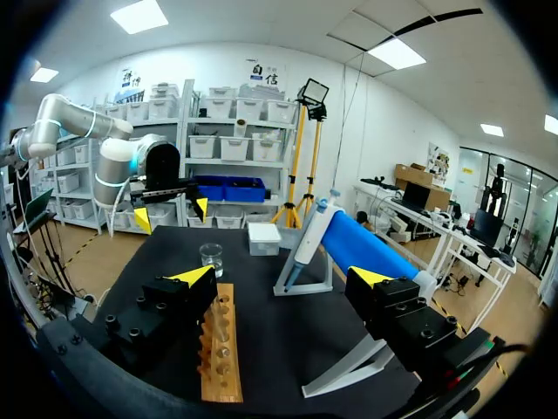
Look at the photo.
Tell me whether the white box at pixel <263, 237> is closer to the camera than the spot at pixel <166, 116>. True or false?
True.
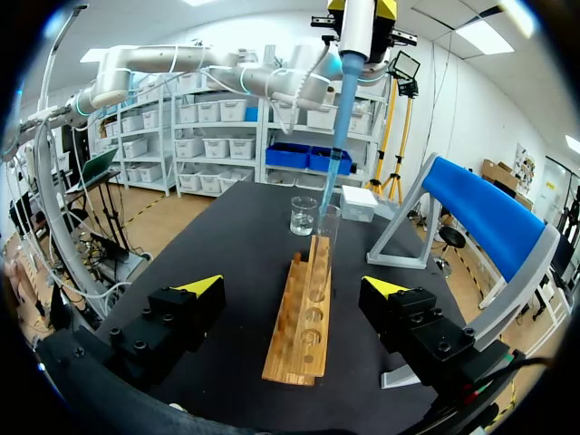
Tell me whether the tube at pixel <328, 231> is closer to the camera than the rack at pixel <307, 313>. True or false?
True.
